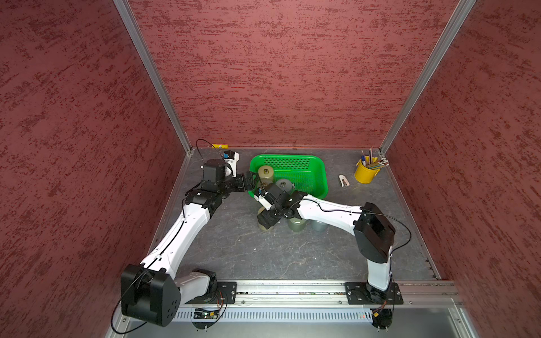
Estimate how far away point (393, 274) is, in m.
0.81
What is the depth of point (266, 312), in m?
0.72
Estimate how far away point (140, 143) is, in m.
0.83
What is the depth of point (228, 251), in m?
0.86
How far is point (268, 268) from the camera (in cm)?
81.2
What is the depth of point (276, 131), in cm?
117.6
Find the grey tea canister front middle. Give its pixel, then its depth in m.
(287, 185), 0.953 m
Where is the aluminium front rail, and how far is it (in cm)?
(292, 295), 76.8 cm
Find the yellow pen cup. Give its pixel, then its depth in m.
(365, 173), 1.026 m
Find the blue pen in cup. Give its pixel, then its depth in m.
(363, 159), 1.032 m
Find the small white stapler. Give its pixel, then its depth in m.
(342, 178), 1.073 m
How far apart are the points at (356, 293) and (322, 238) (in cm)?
22.5
